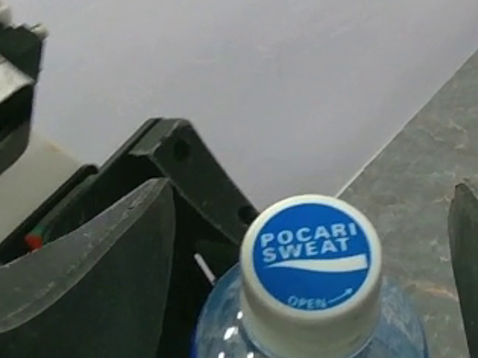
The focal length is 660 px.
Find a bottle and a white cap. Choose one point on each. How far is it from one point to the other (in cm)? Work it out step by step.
Bottle: at (310, 349), depth ≈ 13.3 cm
White cap: at (310, 244), depth ≈ 13.3 cm
Gap in the image plane ≈ 2.1 cm
Depth gap = 13.3 - 13.3 = 0.0 cm
Distance = √(gap in the image plane² + depth gap²) = √(2.1² + 0.0²) = 2.1 cm
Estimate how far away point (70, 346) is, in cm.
8.5
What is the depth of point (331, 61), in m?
0.813
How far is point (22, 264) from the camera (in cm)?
9.6
